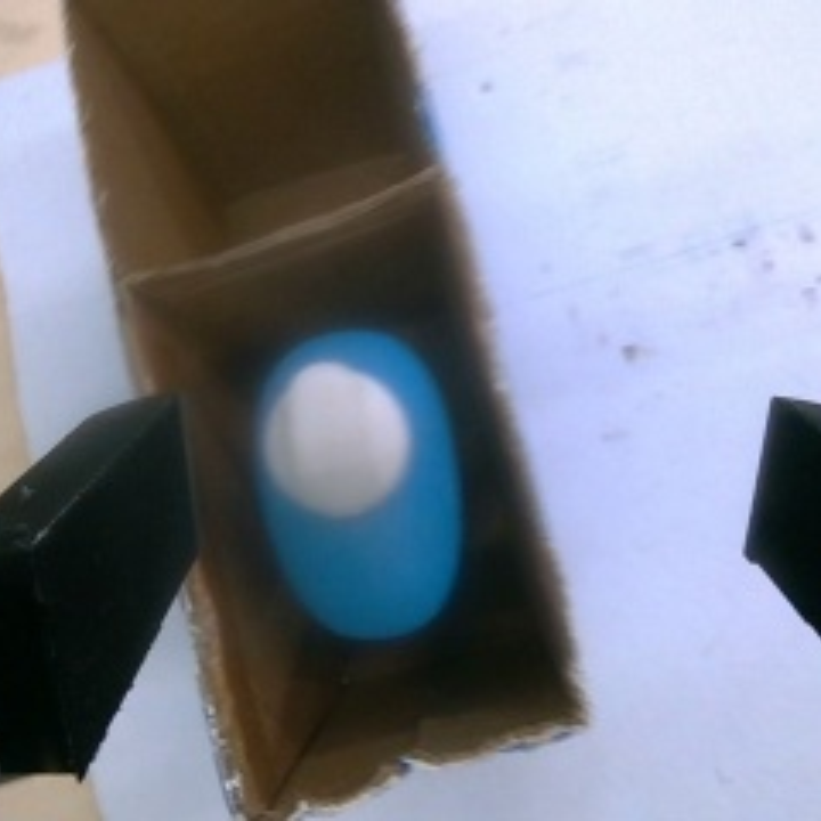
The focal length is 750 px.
Along whichever side is longest, how long is the bottle near (360, 490)? (Unit: centimeters) Answer in JSON.

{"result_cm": 7.9}

In the actual world, the bottle near (360, 490) is how far from the box near (172, 206)? (Unit: centimeters) Answer in JSON.

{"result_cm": 16.9}

Which is farther out, the bottle near (360, 490) or the box near (172, 206)? Answer in JSON.

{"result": "box"}

